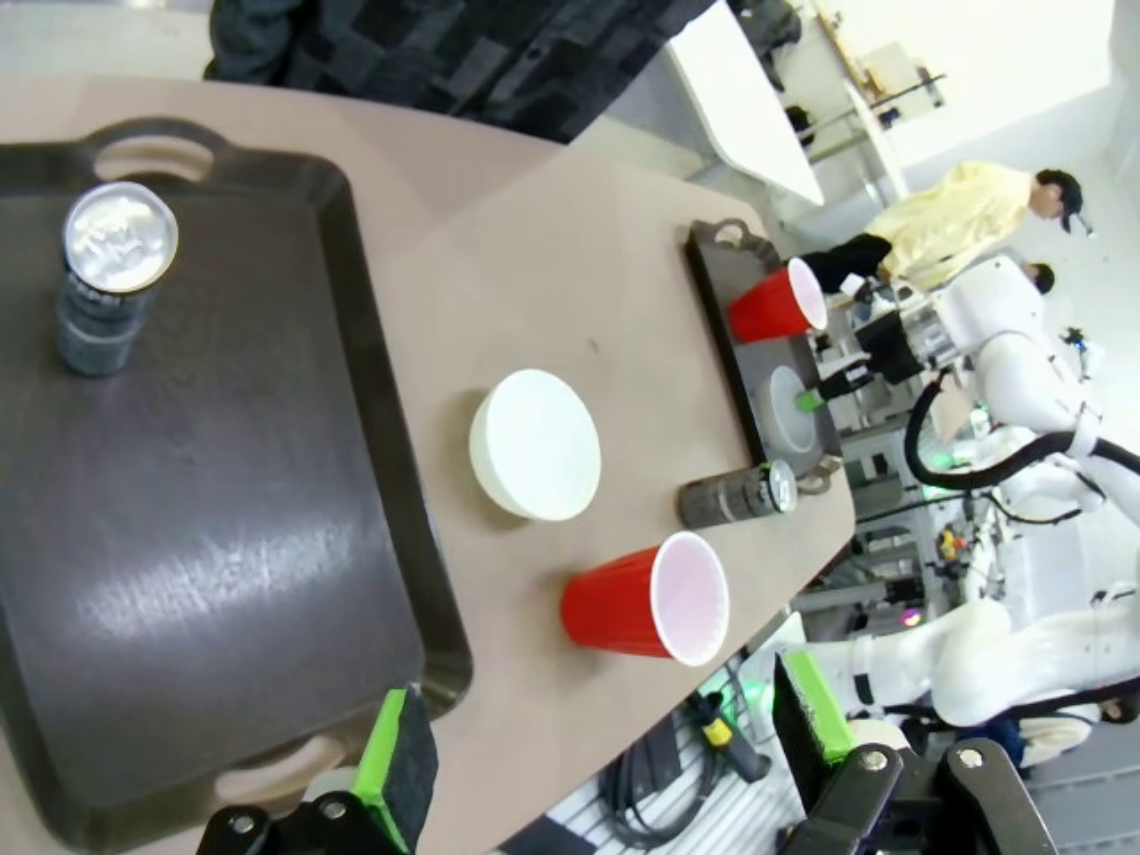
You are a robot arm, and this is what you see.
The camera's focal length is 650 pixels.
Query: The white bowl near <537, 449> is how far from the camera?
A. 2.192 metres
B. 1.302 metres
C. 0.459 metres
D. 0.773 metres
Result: C.
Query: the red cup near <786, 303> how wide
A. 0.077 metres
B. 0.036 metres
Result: A.
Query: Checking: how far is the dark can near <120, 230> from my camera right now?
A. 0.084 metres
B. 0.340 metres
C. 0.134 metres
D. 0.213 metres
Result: D.
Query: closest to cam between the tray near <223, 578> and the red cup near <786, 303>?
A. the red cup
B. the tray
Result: B.
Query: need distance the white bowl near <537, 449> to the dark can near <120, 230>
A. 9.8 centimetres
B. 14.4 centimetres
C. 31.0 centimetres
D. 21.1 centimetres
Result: C.
